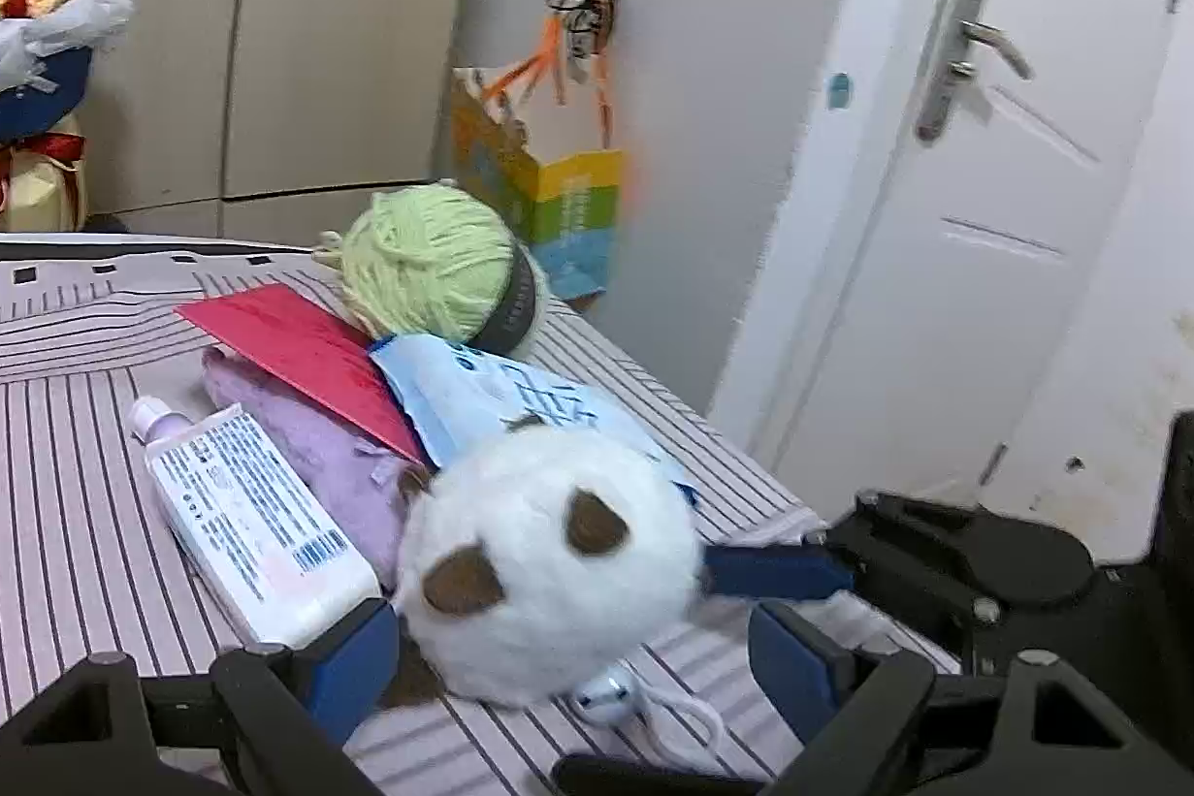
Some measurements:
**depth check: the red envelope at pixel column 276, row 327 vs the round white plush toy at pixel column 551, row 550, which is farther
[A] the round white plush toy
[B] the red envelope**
B

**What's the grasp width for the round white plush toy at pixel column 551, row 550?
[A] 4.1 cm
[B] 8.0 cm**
B

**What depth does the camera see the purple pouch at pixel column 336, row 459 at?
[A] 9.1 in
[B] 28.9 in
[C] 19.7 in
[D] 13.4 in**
A

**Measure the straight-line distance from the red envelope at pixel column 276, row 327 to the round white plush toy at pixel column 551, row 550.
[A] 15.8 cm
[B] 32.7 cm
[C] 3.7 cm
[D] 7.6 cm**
A

